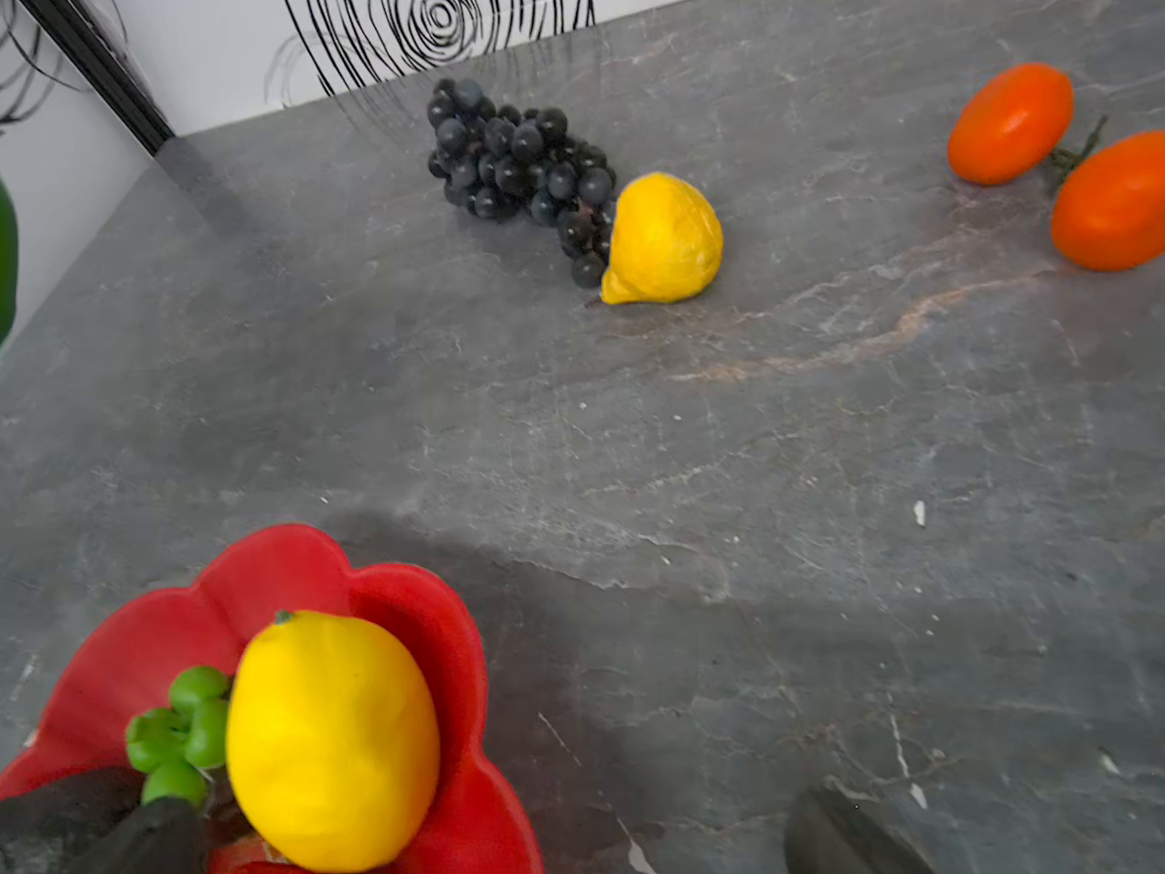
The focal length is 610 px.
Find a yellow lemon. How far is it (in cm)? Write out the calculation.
Pixel: (331, 740)
Opposite edges: (228, 731), (438, 756)
Size in pixels = √((438 - 228)² + (756 - 731)²) = 211 px
Real size ≈ 6.8 cm
Depth = focal length × real size / size in pixels = 610 × 6.8 / 211 = 19.7 cm
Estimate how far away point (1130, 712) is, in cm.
17.4
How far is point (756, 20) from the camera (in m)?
0.408
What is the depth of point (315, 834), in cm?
18.8
